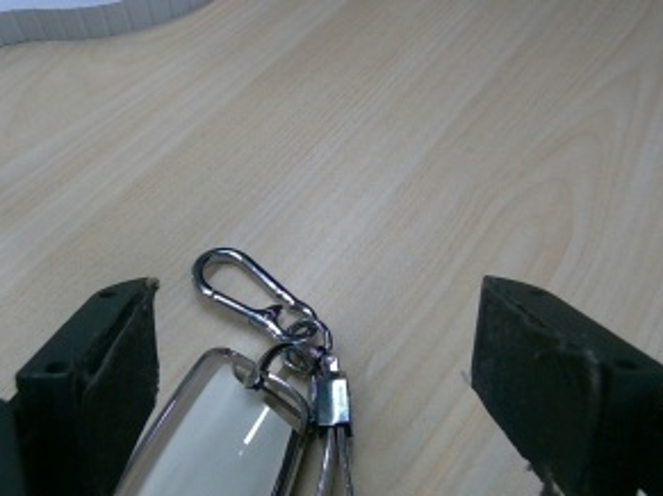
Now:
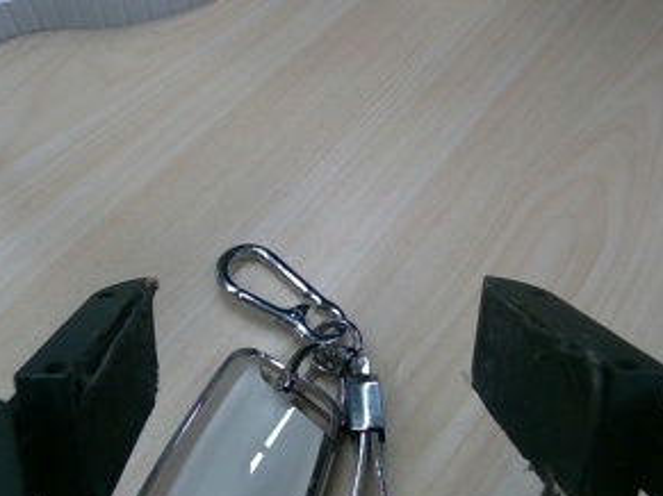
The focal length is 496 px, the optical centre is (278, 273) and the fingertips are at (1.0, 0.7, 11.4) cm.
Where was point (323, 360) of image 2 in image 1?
[296, 359]
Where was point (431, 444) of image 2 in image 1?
[398, 439]
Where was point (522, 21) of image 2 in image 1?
[495, 29]
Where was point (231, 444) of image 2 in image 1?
[203, 441]
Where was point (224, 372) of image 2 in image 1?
[197, 371]
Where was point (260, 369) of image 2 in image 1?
[234, 368]
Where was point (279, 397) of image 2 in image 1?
[250, 394]
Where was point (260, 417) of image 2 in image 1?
[232, 414]
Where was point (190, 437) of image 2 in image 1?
[163, 435]
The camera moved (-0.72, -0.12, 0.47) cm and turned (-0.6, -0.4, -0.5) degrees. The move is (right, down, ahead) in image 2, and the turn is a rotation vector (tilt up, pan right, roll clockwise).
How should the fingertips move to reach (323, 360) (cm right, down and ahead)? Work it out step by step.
Same point in image 1: (296, 359)
Lens distortion: small
Without the rotation = (296, 359) rotated by (0.6, 0.4, 0.5) degrees = (299, 354)
Parallax in x = 299 - 323 = -24 px
Pixels from centre = 299 - 278 = 21 px
Depth = (focal length × move right - pixels from centre × move ahead) / parallax = (496 × (-0.72) - 21 × 0.47) / (-24) = (-357.12 - 9.87) / (-24) = -366.99 / (-24) = 15.3 cm
Right of the camera = (x - centre x) × depth / focal length = (323 - 278) × 15.3 / 496 = 1.4 cm
Down from the camera = (y - centre y) × depth / focal length = (360 - 273) × 15.3 / 496 = 2.7 cm
From the fingertips = (right, down, depth) - fingertips = (1.4, 2.7, 15.3) - (1.0, 0.7, 11.4) = (0.4, 2.0, 3.9) cm
Between the fingers? no
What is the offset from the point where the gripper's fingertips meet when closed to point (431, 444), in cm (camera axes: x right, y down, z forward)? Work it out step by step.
Same point in image 1: (398, 439)
Lens distortion: small
Without the rotation = (398, 439) rotated by (0.6, 0.4, 0.5) degrees = (400, 435)
Parallax in x = 400 - 431 = -31 px
Pixels from centre = 400 - 278 = 122 px
Depth = (focal length × move right - pixels from centre × move ahead) / parallax = (496 × (-0.72) - 122 × 0.47) / (-31) = (-357.12 - 57.34) / (-31) = -414.46 / (-31) = 13.4 cm
Right of the camera = (x - centre x) × depth / focal length = (431 - 278) × 13.4 / 496 = 4.1 cm
Down from the camera = (y - centre y) × depth / focal length = (444 - 273) × 13.4 / 496 = 4.6 cm
From the fingertips = (right, down, depth) - fingertips = (4.1, 4.6, 13.4) - (1.0, 0.7, 11.4) = (3.1, 3.9, 2.0) cm
Between the fingers? no
